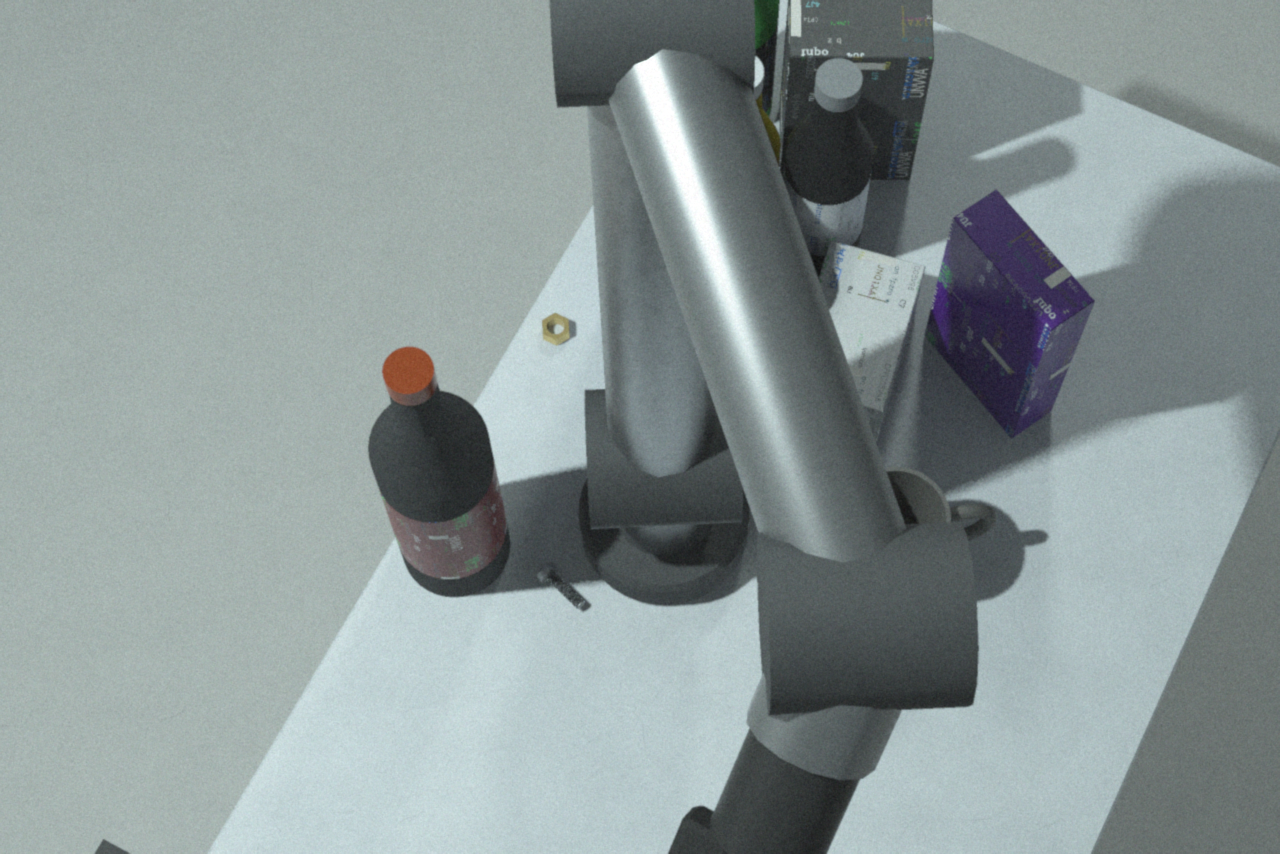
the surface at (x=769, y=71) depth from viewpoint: 1.61 metres.
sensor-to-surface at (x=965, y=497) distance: 1.56 metres.
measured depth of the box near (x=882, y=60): 1.51 metres.
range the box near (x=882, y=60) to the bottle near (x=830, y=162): 0.08 metres.
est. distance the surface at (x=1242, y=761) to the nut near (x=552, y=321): 1.09 metres.
